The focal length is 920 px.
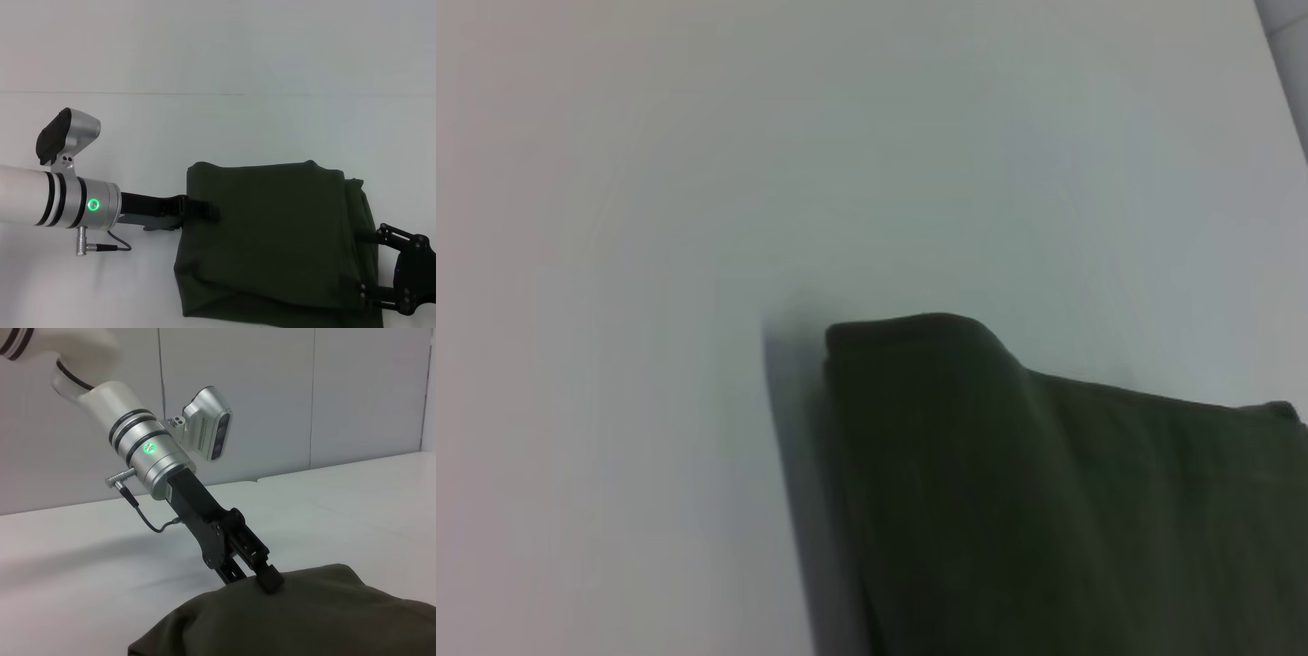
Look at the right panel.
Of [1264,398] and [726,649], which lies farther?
[1264,398]

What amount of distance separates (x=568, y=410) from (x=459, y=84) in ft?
0.206

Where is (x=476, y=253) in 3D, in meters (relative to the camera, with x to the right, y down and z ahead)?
(-0.068, -0.013, 0.159)

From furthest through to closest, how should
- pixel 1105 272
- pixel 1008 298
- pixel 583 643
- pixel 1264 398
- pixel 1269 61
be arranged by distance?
1. pixel 1269 61
2. pixel 1264 398
3. pixel 1105 272
4. pixel 1008 298
5. pixel 583 643

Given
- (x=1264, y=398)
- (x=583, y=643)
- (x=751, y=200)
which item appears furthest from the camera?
(x=1264, y=398)

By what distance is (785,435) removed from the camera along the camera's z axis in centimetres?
20.2

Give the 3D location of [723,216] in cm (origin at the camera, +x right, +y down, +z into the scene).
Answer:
(-3.4, -2.5, 21.0)

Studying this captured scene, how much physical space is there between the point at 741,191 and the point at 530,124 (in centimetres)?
5.3

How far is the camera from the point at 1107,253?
0.378 metres

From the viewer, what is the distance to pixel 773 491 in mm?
193

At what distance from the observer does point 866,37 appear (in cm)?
28.7

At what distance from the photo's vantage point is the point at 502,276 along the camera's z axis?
16.1cm

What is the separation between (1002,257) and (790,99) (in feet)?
0.322

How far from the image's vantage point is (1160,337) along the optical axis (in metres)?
0.391

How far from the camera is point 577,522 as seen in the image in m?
0.156

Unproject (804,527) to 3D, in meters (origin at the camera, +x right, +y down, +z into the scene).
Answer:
(-0.014, 0.043, 0.197)

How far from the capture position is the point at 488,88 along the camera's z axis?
0.173 m

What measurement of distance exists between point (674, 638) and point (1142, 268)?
29.5 cm

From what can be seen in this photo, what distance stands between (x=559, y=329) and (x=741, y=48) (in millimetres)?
102

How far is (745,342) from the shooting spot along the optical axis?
0.662 feet

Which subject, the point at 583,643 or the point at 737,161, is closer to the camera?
the point at 583,643

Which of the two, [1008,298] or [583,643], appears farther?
[1008,298]

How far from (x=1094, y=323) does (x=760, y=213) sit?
16.9cm
